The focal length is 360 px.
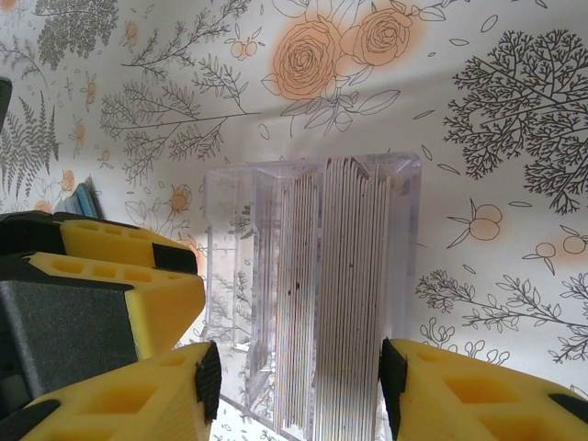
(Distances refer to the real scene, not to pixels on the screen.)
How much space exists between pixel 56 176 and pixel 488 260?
343 millimetres

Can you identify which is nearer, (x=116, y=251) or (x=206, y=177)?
(x=116, y=251)

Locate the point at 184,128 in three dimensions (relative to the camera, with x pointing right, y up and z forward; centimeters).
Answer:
(-7.4, 6.0, 23.4)

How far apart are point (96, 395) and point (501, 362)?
146 mm

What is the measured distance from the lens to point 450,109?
6.03 inches

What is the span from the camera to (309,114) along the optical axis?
0.188m

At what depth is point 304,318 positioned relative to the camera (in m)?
0.119

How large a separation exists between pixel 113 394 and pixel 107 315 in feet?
0.189

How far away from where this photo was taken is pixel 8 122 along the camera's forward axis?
36.1cm

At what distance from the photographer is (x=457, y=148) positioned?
0.152 metres

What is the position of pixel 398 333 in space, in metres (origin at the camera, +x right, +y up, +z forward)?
(0.047, -0.052, 0.165)

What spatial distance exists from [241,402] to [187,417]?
0.533 ft

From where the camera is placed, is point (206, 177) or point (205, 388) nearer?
point (205, 388)

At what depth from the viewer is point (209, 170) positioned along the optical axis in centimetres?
22.3

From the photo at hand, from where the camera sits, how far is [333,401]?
0.111 metres

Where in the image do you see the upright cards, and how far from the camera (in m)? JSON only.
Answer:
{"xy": [335, 294], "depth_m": 0.109}

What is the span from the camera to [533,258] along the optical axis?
139 millimetres

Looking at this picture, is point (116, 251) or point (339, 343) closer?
point (339, 343)
